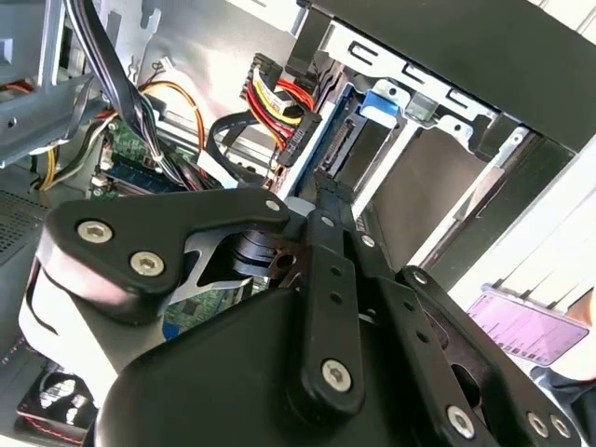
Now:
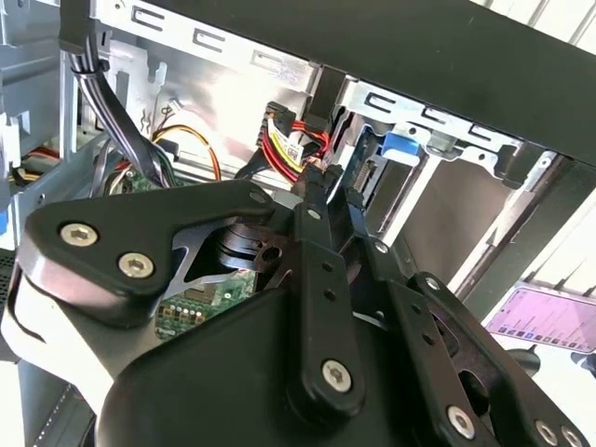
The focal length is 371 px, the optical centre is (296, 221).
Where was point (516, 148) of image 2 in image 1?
[491, 120]
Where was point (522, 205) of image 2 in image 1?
[491, 181]
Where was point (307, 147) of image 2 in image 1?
[292, 109]
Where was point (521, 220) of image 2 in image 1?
[488, 195]
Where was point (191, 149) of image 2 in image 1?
[178, 110]
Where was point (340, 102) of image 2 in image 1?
[323, 48]
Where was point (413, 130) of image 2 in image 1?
[393, 91]
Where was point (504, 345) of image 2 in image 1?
hidden
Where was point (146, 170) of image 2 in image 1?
[126, 113]
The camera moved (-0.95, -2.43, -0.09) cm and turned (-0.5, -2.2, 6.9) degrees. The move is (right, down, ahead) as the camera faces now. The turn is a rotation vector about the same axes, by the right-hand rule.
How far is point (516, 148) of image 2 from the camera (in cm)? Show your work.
Match in image 1: (491, 120)
Lens distortion: small
Without the rotation = (491, 120) rotated by (0.5, 2.2, -6.9) degrees = (496, 90)
Parallax in y = 90 − 148 = -58 px
Pixels from centre = 90 − 221 = -131 px
Depth = (focal length × move down − pixels from centre × move ahead) / parallax = (371 × (-2.43) − (-131) × (-0.09)) / (-58) = (-901.53 − 11.79) / (-58) = -913.32 / (-58) = 15.7 cm
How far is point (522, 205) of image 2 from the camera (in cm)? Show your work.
Match in image 1: (491, 181)
Lens distortion: small
Without the rotation = (491, 181) rotated by (0.5, 2.2, -6.9) degrees = (503, 152)
Parallax in y = 152 − 205 = -53 px
Pixels from centre = 152 − 221 = -69 px
Depth = (focal length × move down − pixels from centre × move ahead) / parallax = (371 × (-2.43) − (-69) × (-0.09)) / (-53) = (-901.53 − 6.21) / (-53) = -907.74 / (-53) = 17.1 cm
